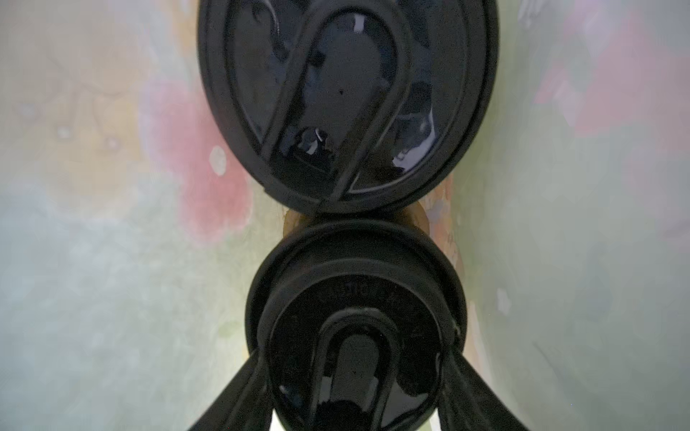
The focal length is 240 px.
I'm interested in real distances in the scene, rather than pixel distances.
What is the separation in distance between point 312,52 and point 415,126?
0.03 metres

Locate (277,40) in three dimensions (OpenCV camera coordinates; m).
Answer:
(-0.021, -0.043, 0.064)

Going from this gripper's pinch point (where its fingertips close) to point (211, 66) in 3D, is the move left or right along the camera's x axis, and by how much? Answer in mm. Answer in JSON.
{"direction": "left", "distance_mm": 39}

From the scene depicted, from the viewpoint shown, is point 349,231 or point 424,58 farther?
point 349,231

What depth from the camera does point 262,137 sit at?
7.6 cm

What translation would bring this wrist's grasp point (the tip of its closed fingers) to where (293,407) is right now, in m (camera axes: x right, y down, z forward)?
(-0.020, 0.012, -0.012)

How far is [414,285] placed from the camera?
0.244 ft

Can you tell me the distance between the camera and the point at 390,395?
0.08 meters

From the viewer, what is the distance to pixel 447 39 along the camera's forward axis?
61 mm

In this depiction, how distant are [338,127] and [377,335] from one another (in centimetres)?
6.2

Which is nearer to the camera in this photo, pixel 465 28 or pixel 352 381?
pixel 465 28

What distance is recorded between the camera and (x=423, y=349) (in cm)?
8.0

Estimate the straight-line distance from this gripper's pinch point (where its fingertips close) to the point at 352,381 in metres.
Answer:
0.01

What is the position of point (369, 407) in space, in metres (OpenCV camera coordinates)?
(0.005, 0.063, 0.083)

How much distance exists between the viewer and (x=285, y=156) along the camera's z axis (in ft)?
0.25

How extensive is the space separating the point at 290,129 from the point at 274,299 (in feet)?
0.16

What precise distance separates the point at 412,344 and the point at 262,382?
47 mm

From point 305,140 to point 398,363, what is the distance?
0.238 feet

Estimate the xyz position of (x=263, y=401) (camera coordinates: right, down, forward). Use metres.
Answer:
(-0.026, 0.050, 0.068)

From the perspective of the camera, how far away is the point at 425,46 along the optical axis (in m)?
0.06

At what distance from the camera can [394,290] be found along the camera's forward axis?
7.5 cm

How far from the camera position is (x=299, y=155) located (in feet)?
0.25
